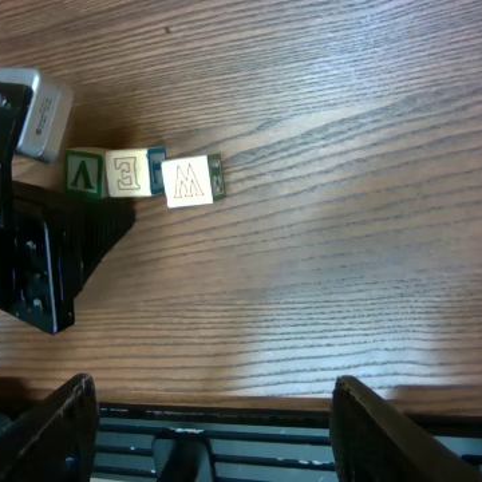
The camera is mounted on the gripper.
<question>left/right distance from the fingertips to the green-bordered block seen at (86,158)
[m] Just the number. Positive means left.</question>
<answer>0.084</answer>
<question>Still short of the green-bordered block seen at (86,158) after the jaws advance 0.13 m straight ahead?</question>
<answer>Yes.</answer>
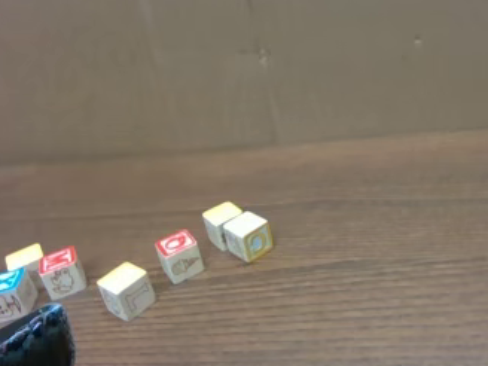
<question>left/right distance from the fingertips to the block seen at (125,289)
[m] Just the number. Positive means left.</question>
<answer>0.139</answer>
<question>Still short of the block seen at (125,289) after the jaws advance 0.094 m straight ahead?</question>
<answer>Yes.</answer>
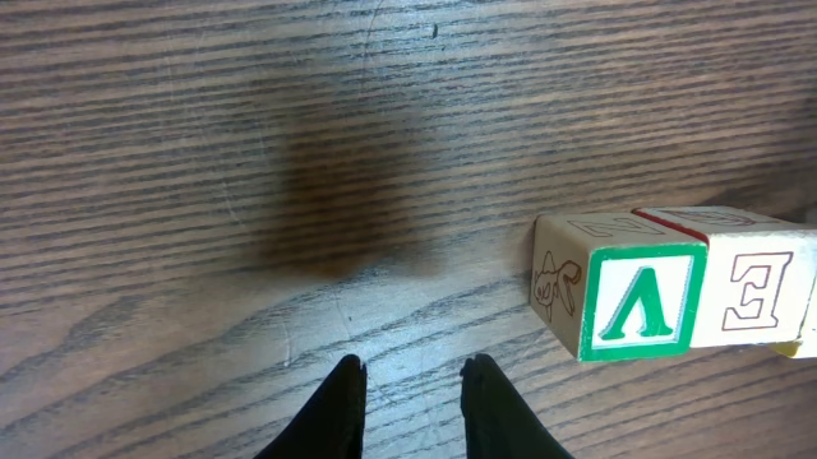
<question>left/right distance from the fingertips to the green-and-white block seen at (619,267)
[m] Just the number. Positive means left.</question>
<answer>-0.049</answer>
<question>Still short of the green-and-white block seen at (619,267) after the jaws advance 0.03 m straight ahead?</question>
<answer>No.</answer>
